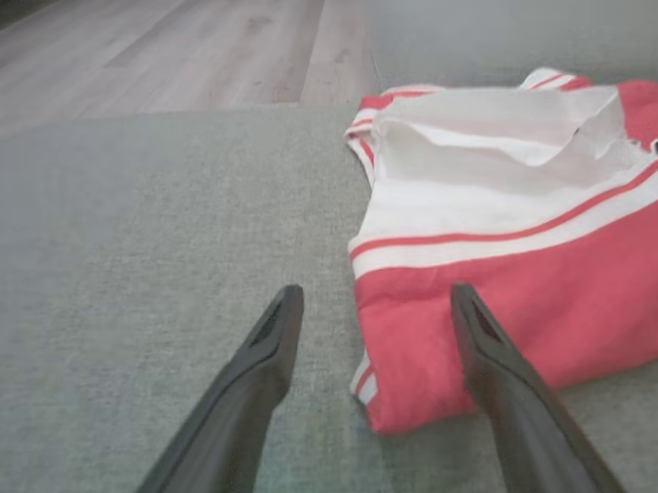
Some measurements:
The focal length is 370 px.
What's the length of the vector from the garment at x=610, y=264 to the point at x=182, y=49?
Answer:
About 167.8 centimetres, straight-line.
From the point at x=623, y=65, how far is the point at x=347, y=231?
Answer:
Roughly 45.4 centimetres.
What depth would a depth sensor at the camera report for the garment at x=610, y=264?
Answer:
I'd estimate 11.2 centimetres.
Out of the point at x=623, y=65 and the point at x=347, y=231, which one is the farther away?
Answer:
the point at x=623, y=65
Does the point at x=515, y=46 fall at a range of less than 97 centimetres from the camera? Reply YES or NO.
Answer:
YES
